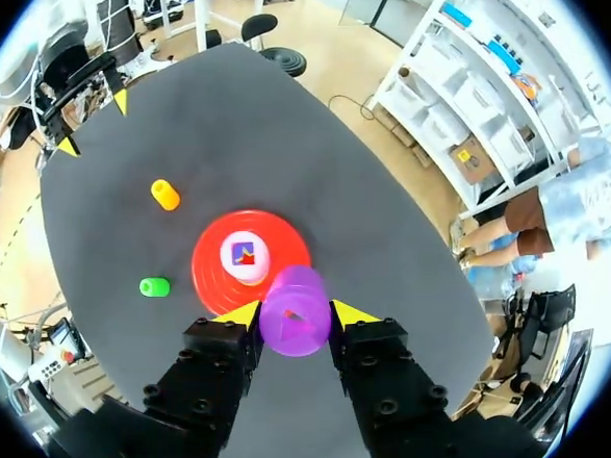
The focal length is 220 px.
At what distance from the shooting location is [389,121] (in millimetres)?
1389

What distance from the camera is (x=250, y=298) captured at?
0.28m

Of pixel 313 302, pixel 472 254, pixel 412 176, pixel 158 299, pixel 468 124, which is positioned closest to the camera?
pixel 313 302

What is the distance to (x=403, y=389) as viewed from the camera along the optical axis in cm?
5.1

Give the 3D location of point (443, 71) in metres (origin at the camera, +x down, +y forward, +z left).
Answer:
(-0.891, 0.819, -0.791)

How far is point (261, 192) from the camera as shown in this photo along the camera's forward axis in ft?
1.12

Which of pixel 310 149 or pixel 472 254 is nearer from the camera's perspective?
pixel 310 149

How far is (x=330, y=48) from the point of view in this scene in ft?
5.24

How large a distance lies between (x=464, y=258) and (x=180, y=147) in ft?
5.18

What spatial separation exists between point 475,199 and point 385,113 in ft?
2.98

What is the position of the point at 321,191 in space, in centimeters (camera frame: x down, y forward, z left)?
(-6.3, 36.3, -2.6)

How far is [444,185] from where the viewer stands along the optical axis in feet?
4.61

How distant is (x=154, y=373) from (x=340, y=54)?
94.29 inches

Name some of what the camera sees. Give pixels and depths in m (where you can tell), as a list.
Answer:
- pink cylinder [244,255]
- orange cylinder [164,194]: 0.262 m
- purple cylinder [294,311]
- green cylinder [154,287]: 0.231 m

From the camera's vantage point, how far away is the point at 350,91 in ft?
4.78

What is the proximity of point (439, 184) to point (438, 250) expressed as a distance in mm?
1300

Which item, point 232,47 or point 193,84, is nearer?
point 193,84

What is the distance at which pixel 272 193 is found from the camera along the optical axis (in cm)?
34.6
